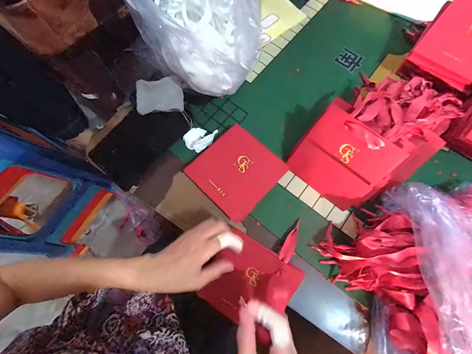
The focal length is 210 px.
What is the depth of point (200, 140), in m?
0.40
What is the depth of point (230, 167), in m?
0.39
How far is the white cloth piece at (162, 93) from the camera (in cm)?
36.5
